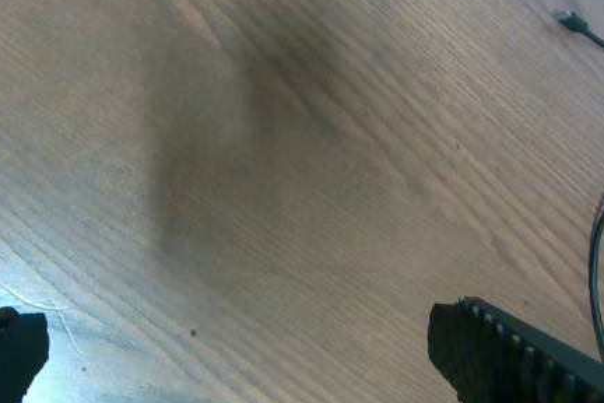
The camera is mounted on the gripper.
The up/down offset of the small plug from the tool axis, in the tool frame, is 18 mm up.
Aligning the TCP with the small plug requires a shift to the right.
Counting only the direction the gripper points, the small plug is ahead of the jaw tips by 325 mm.
